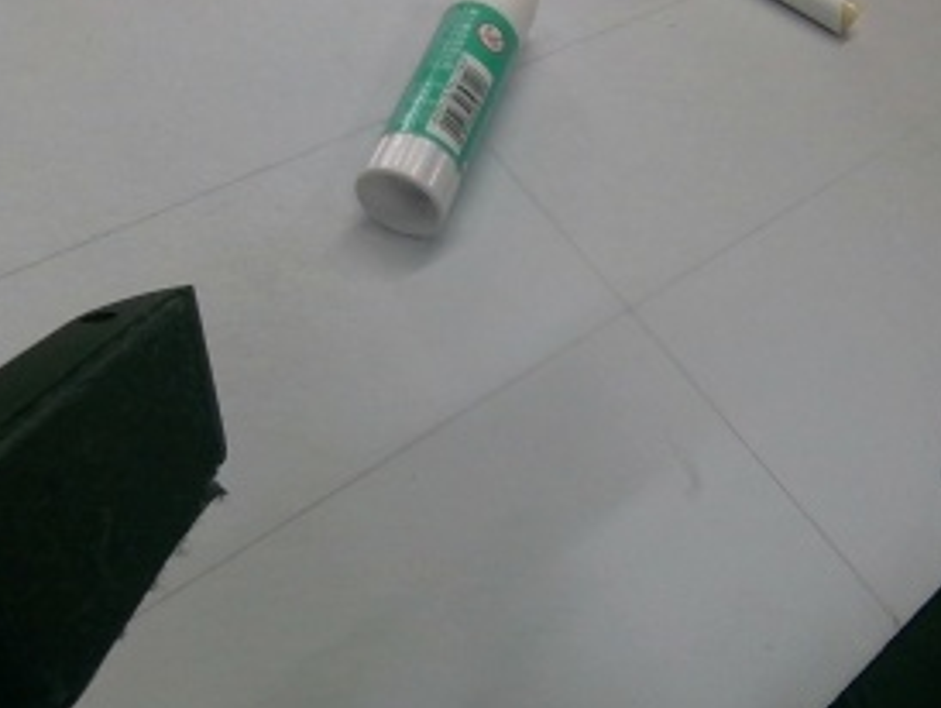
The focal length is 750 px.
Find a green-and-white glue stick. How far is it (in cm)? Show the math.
Position in the image: (448, 97)
Endpoints: (412, 77), (489, 115)
Span in the image = sqrt((489 - 412)^2 + (115 - 77)^2) = 86 px
Actual span: about 2.3 cm
Depth = focal length * actual span / span in the image = 750 * 2.3 / 86 = 20.1 cm
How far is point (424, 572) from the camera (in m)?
0.17
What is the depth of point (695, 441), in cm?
19.7
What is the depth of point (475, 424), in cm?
18.8
